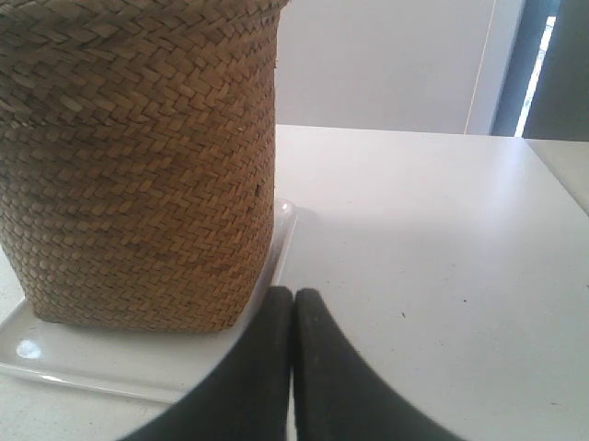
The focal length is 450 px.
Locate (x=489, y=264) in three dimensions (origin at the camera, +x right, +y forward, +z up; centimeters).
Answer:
(17.6, 41.1, -5.8)

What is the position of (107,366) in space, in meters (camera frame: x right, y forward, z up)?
(-0.131, 0.321, -0.117)

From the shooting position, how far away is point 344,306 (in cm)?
36.8

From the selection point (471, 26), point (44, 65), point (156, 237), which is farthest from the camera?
point (471, 26)

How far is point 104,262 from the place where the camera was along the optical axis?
0.940 ft

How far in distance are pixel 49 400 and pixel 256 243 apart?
0.169 metres

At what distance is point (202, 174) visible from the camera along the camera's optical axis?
27.1 centimetres

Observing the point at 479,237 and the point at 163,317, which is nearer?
the point at 163,317

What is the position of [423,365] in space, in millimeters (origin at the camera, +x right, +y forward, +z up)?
(90, 316, -114)

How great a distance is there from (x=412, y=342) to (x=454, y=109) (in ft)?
2.347

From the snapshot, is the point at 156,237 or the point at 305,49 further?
the point at 305,49

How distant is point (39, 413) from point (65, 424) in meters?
0.022

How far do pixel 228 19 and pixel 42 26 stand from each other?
83mm

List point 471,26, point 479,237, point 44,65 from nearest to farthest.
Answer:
point 44,65 → point 479,237 → point 471,26

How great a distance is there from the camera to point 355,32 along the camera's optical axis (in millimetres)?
869

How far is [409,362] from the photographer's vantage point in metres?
0.318

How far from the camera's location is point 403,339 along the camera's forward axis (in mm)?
336

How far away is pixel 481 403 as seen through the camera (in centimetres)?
28.9

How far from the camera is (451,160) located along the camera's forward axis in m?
0.608

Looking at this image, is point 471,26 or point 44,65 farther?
point 471,26

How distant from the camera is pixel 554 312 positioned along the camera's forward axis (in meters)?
0.357

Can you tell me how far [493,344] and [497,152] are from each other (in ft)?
1.196

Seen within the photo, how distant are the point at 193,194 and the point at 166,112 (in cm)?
5.4
